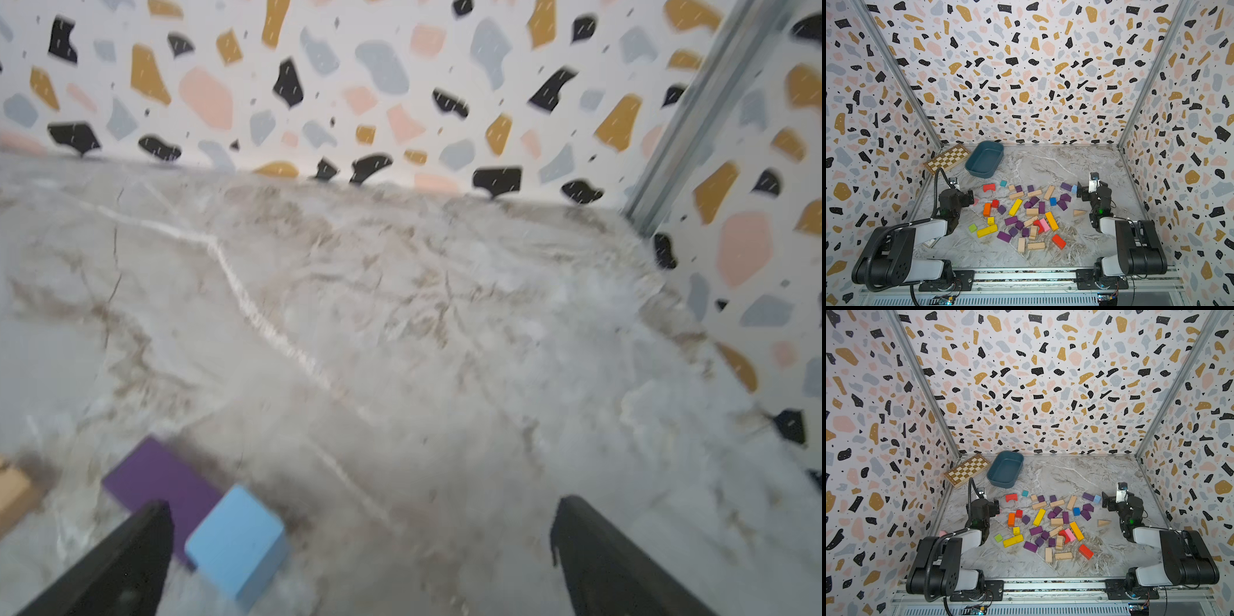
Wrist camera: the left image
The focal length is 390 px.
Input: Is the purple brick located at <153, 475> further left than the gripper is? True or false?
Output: True.
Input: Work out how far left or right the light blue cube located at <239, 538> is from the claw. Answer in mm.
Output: left: 53
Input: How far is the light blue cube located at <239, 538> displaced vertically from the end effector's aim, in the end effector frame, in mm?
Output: down: 68
